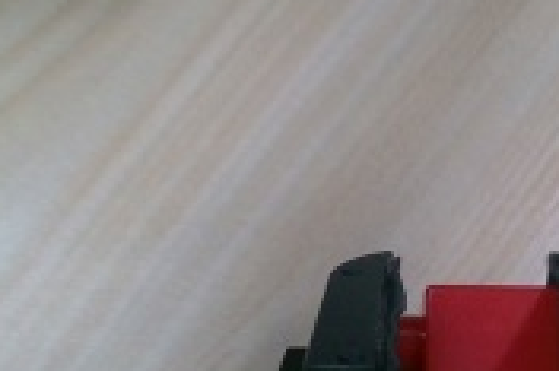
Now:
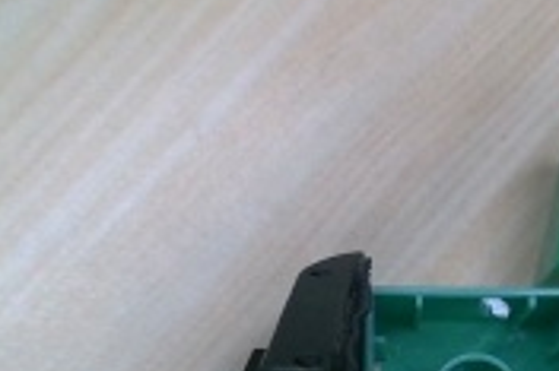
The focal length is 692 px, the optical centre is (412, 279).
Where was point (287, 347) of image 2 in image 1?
on the gripper
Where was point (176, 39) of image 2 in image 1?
[42, 359]
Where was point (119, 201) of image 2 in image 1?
out of view
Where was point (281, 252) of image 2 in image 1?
out of view
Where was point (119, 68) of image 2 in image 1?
out of view
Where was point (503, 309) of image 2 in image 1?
on the gripper
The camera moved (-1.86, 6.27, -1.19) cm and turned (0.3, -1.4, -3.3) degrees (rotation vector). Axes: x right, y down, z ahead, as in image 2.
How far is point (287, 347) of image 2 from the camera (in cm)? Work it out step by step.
In image 1: it moves with the camera, so can't triangulate
Depth by eye ≈ 7.9 cm
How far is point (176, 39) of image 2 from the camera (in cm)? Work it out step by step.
In image 1: (42, 359)
Lens distortion: small
Corrected for the turn = (42, 359) rotated by (-0.3, 1.4, 3.3) degrees = (59, 341)
Shift in y = 341 - 39 = 302 px
Pixels from centre = 341 - 279 = 62 px
Depth = (focal length × move down - pixels from centre × move ahead) / shift = (692 × 6.27 - 62 × (-1.19)) / 302 = (4338.84 - (-73.78)) / 302 = 4412.62 / 302 = 14.6 cm
